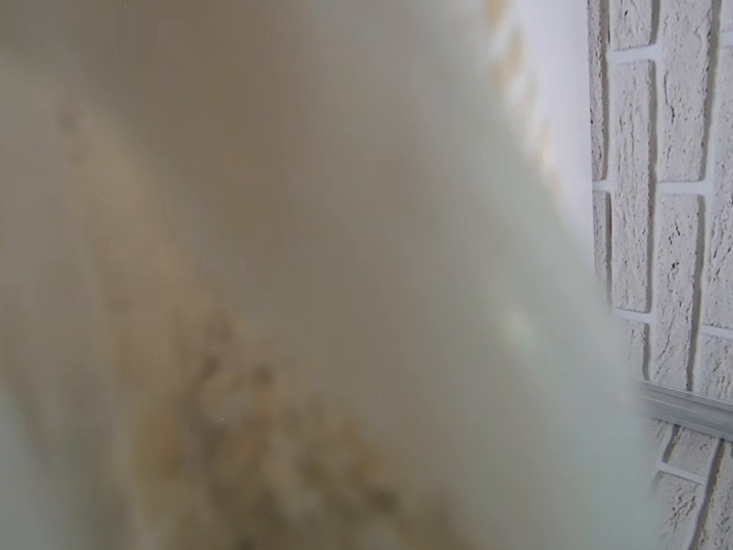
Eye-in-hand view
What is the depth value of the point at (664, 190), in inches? 22.5
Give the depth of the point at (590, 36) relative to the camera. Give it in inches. 21.3
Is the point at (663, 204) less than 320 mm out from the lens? No.
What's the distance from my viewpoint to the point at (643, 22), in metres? 0.510
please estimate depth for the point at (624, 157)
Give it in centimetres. 57.8
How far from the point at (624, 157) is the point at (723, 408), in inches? 12.9
